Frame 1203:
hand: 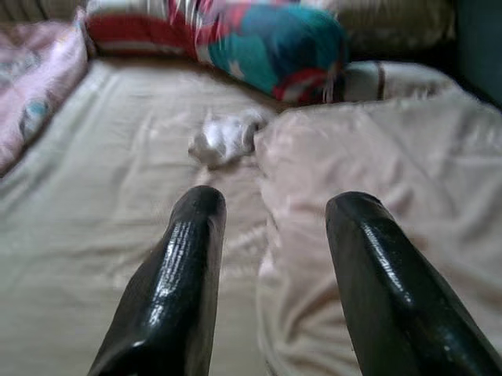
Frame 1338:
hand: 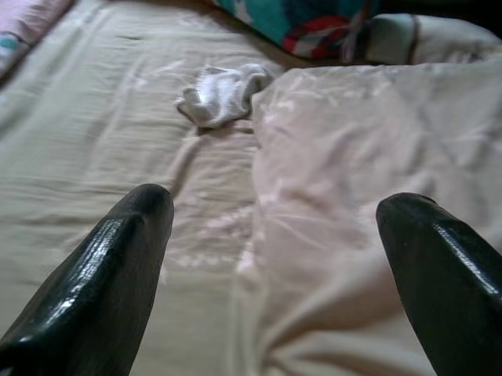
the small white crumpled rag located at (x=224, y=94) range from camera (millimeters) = 552
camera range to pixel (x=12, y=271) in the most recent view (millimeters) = 361
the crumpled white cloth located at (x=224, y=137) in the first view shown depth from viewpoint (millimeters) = 646
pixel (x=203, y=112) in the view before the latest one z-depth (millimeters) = 735
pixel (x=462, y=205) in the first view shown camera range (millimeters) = 354
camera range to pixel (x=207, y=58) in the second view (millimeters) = 642
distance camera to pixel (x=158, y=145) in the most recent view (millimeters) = 497
